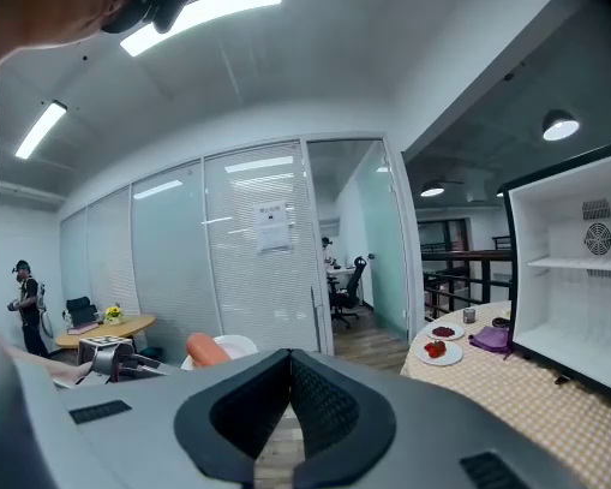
Give me the depth of the spot at pixel (382,282). (Unit: metres) Number only.
=> 2.17
How far from the spot at pixel (360,183) is the spot at pixel (442,177) in metres? Number only.
=> 2.20
Can you tell how far the spot at pixel (360,183) is from the camera in metres? Number only.
=> 2.49
What's the camera depth reading for the spot at pixel (315,219) in metres? Number only.
=> 1.64
